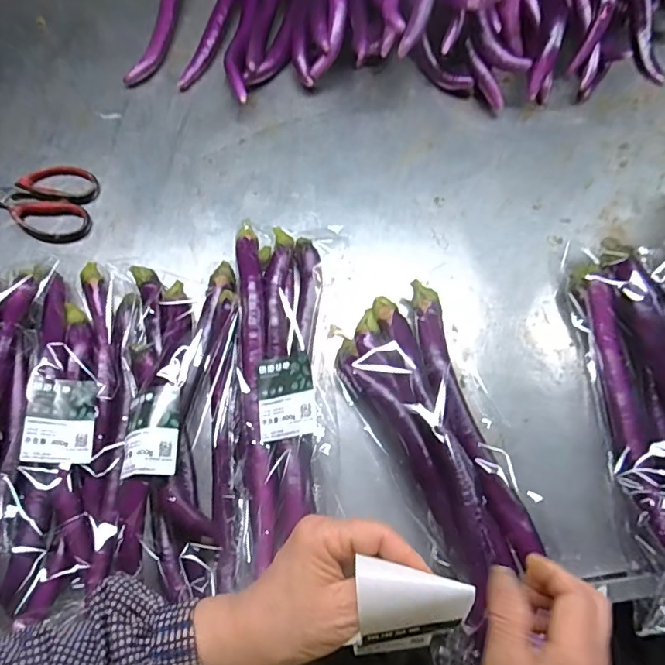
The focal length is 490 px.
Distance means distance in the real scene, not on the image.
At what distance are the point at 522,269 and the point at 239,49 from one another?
0.44m

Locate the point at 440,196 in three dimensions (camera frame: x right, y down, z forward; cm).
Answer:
(12.9, -16.2, 64.2)

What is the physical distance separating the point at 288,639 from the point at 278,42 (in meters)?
0.69

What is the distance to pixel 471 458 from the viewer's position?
1.566 feet

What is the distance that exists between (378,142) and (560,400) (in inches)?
15.07

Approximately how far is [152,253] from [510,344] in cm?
42.9

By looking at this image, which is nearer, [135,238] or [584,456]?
[584,456]

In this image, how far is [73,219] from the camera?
0.58m

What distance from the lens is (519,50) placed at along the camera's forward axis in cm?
69.3

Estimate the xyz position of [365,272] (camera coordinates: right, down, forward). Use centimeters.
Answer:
(3.6, -6.6, 59.9)

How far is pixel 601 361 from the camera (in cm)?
56.5

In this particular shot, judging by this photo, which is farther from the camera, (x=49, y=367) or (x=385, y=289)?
(x=385, y=289)

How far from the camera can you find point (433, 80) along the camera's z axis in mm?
702

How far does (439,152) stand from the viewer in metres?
0.67

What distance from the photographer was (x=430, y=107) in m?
0.69

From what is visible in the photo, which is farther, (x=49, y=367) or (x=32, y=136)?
(x=32, y=136)

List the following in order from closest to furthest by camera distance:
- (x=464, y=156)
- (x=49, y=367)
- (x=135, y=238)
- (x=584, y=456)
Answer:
(x=49, y=367) → (x=584, y=456) → (x=135, y=238) → (x=464, y=156)

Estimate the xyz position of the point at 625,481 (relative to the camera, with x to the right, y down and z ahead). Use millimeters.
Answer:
(291, 154, 507)

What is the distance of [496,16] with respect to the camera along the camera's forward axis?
2.193 ft

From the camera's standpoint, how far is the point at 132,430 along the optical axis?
42.4 cm

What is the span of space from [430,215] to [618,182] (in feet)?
0.81

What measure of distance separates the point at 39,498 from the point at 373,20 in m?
0.68

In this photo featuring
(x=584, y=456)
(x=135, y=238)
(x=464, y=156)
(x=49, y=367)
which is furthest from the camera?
(x=464, y=156)
